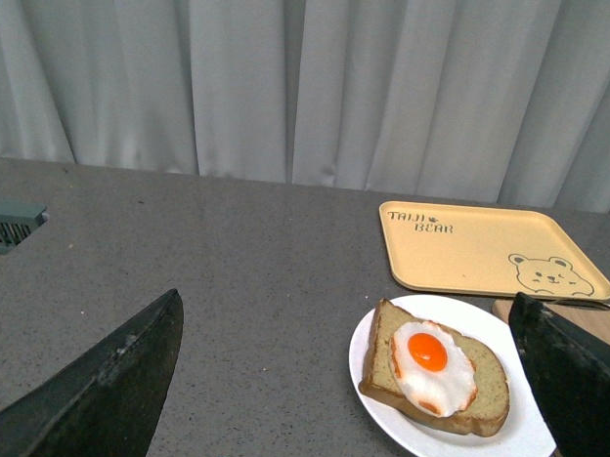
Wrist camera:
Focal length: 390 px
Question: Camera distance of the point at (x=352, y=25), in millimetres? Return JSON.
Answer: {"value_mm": 603}

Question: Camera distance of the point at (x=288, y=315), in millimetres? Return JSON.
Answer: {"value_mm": 468}

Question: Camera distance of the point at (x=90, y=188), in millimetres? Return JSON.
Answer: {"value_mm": 705}

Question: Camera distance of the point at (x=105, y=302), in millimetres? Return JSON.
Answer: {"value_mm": 471}

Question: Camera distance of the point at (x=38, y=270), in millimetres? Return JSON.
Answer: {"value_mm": 513}

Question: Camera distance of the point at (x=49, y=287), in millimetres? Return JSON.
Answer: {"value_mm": 487}

